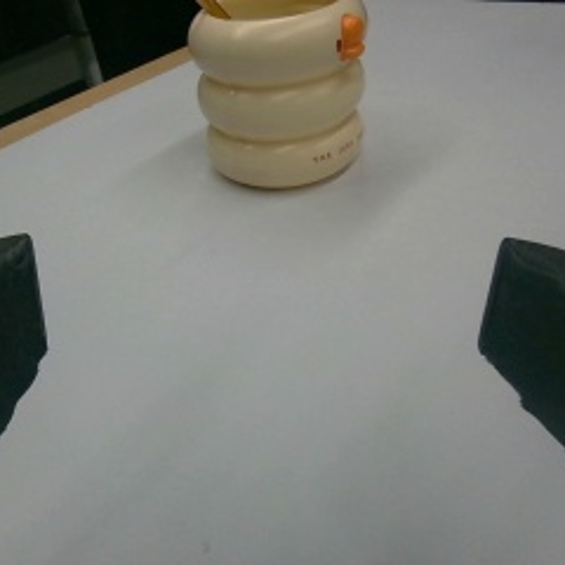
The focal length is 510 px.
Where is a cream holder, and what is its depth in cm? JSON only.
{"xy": [276, 55], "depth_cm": 26.5}
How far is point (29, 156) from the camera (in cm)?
42.0
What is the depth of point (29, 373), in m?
0.09
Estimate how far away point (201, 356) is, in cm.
22.8
